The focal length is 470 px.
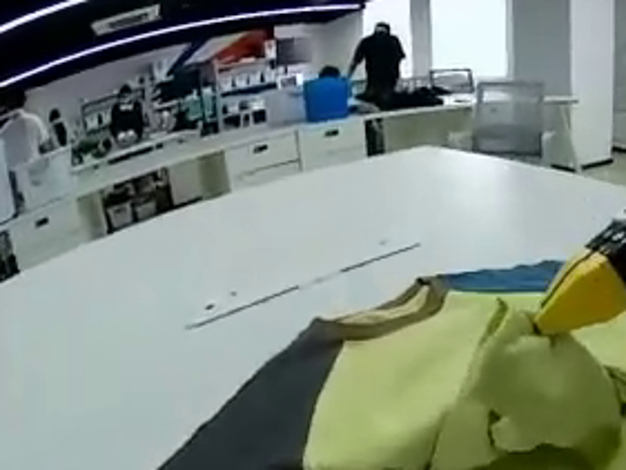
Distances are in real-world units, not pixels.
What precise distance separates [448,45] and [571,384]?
6399 mm

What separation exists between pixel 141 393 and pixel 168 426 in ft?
0.21

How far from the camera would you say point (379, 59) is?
4.91 m

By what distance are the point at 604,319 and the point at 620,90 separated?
5.45 metres

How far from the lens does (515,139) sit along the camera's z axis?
2.70 meters

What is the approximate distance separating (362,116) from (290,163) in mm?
499

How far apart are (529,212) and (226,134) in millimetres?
2598

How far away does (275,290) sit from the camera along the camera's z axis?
0.52 m

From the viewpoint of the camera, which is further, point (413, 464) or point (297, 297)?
point (297, 297)

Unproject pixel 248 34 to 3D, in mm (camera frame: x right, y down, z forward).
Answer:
(-1171, -3068, 6790)

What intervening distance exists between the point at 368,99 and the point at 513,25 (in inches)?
91.49

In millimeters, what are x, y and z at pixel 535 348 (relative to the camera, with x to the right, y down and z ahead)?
(101, 51, 192)

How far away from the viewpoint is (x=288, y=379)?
0.35 meters

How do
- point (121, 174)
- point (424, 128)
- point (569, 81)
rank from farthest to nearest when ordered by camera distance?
point (569, 81)
point (424, 128)
point (121, 174)

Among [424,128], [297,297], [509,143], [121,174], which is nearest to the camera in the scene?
[297,297]

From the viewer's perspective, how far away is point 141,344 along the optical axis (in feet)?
1.53

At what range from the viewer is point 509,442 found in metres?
0.20

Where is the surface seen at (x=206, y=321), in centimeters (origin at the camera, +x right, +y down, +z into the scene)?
(-11.6, 8.5, 48.4)

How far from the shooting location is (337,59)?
7.43 m

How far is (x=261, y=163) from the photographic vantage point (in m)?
2.47

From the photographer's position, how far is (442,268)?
0.49m

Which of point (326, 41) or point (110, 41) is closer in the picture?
point (110, 41)

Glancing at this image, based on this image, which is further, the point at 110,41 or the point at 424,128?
the point at 110,41
